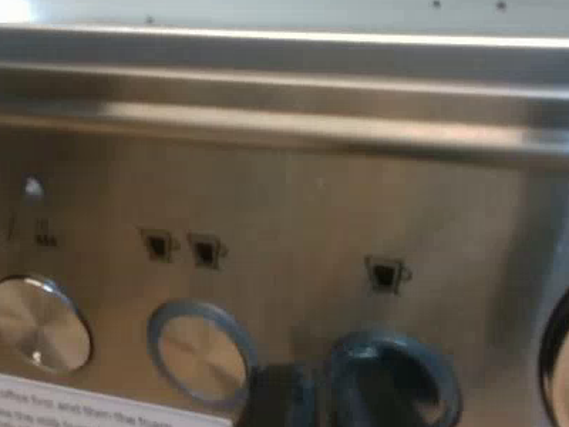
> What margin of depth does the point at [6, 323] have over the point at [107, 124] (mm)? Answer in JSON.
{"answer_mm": 26}
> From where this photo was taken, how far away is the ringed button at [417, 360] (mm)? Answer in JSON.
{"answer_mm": 122}
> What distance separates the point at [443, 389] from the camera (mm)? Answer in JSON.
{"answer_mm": 122}
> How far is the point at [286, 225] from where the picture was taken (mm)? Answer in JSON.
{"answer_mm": 120}
